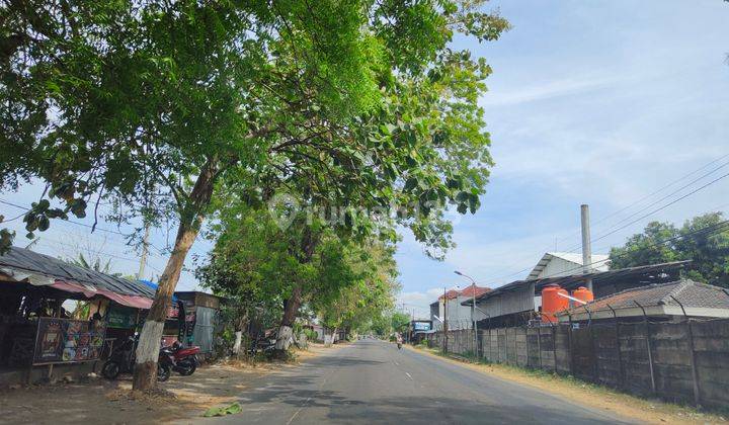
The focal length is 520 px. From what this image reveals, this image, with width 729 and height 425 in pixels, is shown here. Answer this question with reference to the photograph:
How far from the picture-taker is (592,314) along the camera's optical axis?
23172mm

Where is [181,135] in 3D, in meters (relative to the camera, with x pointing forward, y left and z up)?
(6.45, 2.29, 0.97)

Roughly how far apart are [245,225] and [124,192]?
14874 mm

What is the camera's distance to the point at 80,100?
6.16 meters

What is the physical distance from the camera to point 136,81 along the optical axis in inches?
227

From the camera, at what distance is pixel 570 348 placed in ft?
72.0

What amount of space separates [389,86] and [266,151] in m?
2.74

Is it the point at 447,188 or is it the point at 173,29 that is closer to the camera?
the point at 173,29

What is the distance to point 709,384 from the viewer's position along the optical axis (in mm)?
12844

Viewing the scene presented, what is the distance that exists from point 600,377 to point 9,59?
19.9 meters

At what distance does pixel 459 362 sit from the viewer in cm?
3812

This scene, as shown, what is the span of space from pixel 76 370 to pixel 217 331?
10.5 metres

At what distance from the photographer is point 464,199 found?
24.9 feet

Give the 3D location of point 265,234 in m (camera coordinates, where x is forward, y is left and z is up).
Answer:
(23.23, 4.45, -0.98)

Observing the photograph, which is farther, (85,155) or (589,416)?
(589,416)

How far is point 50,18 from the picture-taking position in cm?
600

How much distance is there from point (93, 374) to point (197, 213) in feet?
29.3

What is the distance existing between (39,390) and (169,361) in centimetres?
357

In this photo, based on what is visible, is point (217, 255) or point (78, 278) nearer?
point (78, 278)

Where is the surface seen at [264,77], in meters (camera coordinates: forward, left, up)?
(8.84, 1.71, 2.32)

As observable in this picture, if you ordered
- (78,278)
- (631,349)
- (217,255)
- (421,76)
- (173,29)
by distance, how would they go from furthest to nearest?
(217,255) → (631,349) → (78,278) → (421,76) → (173,29)

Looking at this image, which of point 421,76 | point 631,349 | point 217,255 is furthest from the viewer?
point 217,255

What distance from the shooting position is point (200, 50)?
19.7ft
